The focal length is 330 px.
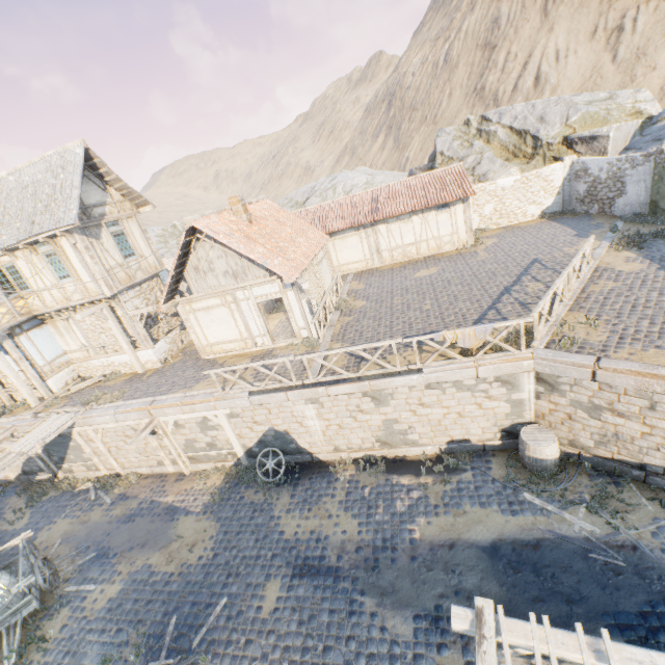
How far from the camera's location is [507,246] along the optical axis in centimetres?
1838

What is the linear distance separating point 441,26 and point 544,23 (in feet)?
92.2

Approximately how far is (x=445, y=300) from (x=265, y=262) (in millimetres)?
7706

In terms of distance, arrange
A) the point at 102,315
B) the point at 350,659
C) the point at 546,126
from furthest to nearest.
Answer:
the point at 546,126 > the point at 102,315 > the point at 350,659

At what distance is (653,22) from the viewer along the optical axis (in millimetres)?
32656

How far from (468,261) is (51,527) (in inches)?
884

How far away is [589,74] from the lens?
3503cm

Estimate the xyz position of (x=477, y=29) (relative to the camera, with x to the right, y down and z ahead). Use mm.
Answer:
(21933, -45832, 50312)

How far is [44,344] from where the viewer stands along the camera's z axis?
16.4 m

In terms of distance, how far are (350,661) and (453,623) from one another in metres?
3.87

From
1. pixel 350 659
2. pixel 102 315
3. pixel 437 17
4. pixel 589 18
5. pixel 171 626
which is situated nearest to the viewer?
pixel 350 659

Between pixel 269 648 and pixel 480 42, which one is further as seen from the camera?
pixel 480 42

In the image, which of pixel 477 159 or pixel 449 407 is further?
pixel 477 159

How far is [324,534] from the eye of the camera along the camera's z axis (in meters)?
9.90

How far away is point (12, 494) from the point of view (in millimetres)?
16047

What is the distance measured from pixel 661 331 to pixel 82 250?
65.8 feet

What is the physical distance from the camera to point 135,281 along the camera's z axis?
15945mm

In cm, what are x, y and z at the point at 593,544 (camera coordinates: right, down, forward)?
(616, 501, 784)

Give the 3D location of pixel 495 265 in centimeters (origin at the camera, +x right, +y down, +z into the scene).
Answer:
(802, -330, 1639)

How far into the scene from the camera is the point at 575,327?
9875 mm

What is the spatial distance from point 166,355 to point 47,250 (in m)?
6.55

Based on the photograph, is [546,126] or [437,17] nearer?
[546,126]

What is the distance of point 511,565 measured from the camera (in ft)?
26.0
